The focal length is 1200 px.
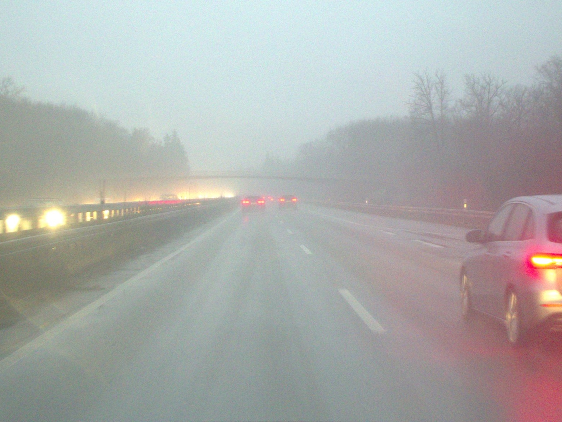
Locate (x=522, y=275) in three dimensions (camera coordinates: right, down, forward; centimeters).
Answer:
(203, 54, 1016)

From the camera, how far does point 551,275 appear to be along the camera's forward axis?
10.3 meters

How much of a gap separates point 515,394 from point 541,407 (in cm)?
86

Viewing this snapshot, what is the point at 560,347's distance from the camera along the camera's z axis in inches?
401

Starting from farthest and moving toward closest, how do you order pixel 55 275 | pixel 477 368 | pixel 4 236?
pixel 4 236, pixel 55 275, pixel 477 368

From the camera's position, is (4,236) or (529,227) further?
(4,236)

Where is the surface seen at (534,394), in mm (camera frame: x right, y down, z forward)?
(2029, 1463, 9677)

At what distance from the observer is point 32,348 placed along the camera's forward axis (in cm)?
1193

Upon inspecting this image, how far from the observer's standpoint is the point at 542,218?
406 inches

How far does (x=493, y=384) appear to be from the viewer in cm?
981

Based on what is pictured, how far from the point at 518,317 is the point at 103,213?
22.8m

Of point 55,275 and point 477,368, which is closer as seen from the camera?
point 477,368

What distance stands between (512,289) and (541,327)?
63 cm

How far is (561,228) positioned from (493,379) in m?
1.41

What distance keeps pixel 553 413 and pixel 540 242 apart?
187 cm

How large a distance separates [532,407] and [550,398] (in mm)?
1350

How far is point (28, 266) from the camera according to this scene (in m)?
17.3

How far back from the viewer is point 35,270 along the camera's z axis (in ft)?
56.0

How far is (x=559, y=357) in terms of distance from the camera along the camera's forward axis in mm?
10165

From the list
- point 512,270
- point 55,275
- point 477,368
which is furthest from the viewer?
point 55,275

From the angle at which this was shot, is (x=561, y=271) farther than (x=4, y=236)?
No

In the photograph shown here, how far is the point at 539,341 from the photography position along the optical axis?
11.1 meters

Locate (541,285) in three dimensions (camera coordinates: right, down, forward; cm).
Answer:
(225, 63, 1044)
